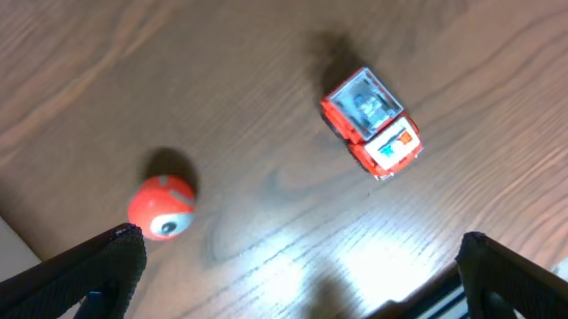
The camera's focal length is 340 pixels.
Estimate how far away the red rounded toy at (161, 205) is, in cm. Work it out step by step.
Real size: about 5.3 cm
Edge pixels: (142, 186), (184, 228)
Apparent size = sqrt((184 - 142)^2 + (228 - 186)^2) = 59 px
Distance from the camera = focal length * real size / apparent size = 340 * 5.3 / 59 = 30.5 cm
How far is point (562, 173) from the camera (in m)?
0.339
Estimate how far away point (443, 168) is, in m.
0.340
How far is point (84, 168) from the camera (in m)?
0.343
